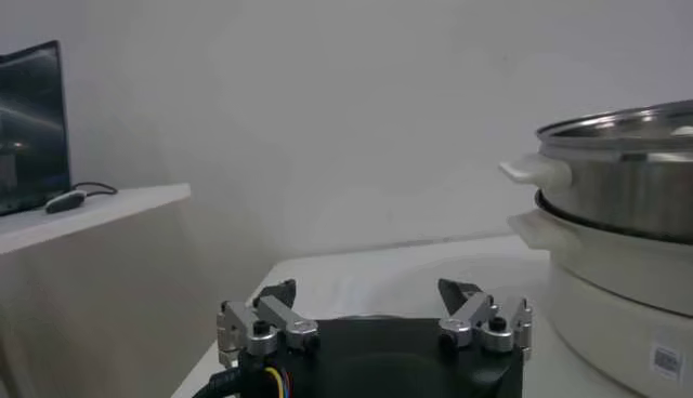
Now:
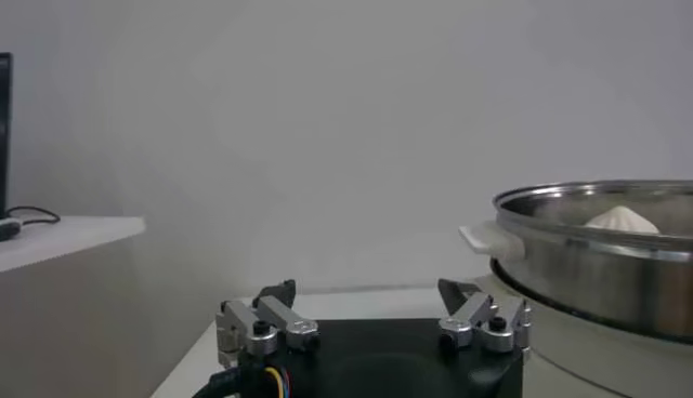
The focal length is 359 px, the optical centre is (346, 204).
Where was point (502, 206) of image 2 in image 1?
[547, 136]
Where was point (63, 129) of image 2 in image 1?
[110, 110]
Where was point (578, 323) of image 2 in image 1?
[635, 244]
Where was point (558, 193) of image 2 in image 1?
[609, 122]
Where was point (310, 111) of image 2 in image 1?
[339, 68]
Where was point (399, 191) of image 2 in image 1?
[435, 143]
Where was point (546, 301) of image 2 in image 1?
[596, 225]
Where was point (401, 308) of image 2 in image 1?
[444, 260]
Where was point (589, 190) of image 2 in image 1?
[647, 116]
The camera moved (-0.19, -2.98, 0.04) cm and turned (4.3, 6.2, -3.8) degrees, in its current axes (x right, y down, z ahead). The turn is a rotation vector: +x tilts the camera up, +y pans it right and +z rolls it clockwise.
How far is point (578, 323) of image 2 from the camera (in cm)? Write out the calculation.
Same point in image 1: (635, 244)
Lens distortion: small
Without the rotation = (635, 244) rotated by (-4.3, -6.2, 3.8) degrees = (575, 284)
Parallax in y = 284 − 323 = -39 px
Pixels from centre = 284 − 204 = 80 px
Depth = (focal length × move down − pixels from centre × move ahead) / parallax = (359 × (-2.98) − 80 × 0.04) / (-39) = (-1069.82 − 3.2) / (-39) = -1073.02 / (-39) = 27.5 cm
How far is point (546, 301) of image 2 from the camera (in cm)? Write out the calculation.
Same point in image 1: (596, 225)
Lens distortion: small
Without the rotation = (596, 225) rotated by (-4.3, -6.2, 3.8) degrees = (541, 264)
Parallax in y = 264 − 301 = -37 px
Pixels from centre = 264 − 204 = 60 px
Depth = (focal length × move down − pixels from centre × move ahead) / parallax = (359 × (-2.98) − 60 × 0.04) / (-37) = (-1069.82 − 2.4) / (-37) = -1072.22 / (-37) = 29.0 cm
